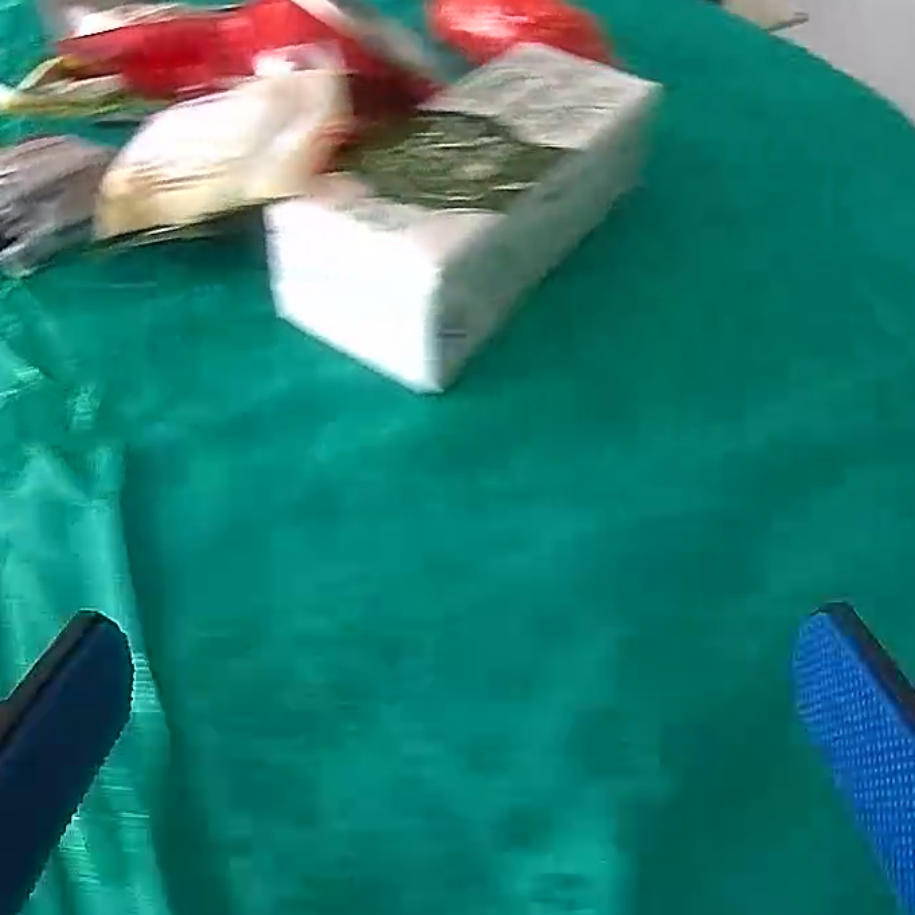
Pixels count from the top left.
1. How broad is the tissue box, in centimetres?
5.5 cm
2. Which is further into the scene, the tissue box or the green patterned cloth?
the tissue box
